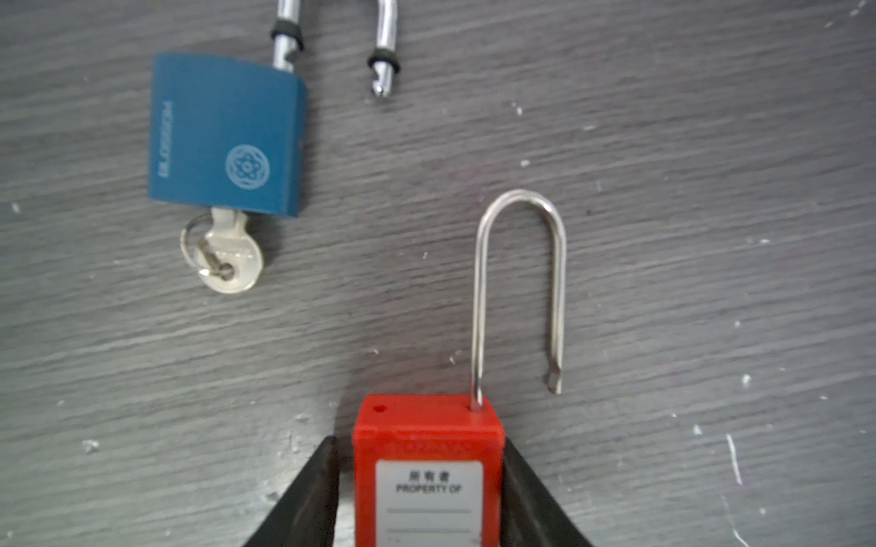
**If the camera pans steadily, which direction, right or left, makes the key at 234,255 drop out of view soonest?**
right

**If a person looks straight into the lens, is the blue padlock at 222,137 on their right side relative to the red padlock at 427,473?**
yes

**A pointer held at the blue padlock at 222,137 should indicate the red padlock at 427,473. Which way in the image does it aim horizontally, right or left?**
right

